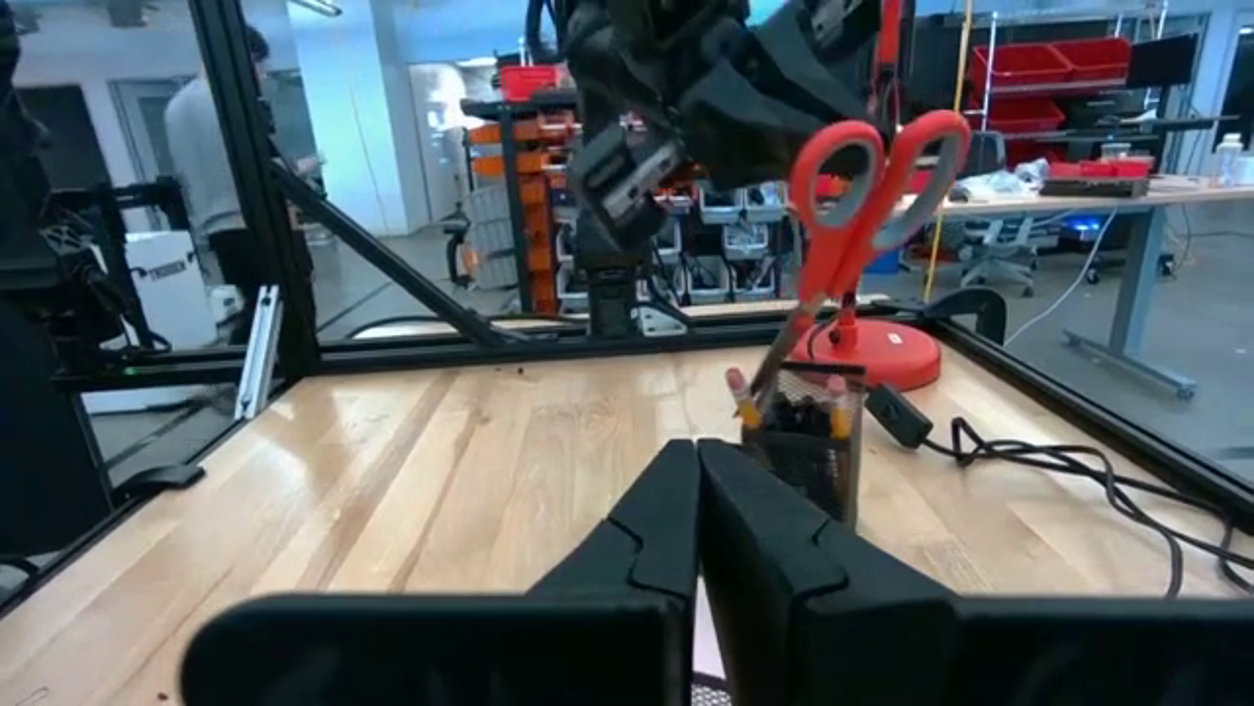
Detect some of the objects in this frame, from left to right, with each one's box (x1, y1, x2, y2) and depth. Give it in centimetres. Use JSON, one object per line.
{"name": "orange storage bin", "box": [466, 120, 543, 145], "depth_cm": 237.3}
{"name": "clear plastic bin", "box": [684, 257, 731, 306], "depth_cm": 229.6}
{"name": "clear plastic bin", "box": [733, 257, 776, 302], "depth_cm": 228.9}
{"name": "red round base", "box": [792, 320, 940, 390], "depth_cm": 59.5}
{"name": "red storage bin", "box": [968, 43, 1072, 94], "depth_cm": 367.0}
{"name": "red storage bin", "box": [968, 98, 1066, 135], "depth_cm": 370.5}
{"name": "red storage bin", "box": [1052, 37, 1131, 82], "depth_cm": 361.5}
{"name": "white plastic bottle", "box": [1211, 133, 1244, 188], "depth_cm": 222.5}

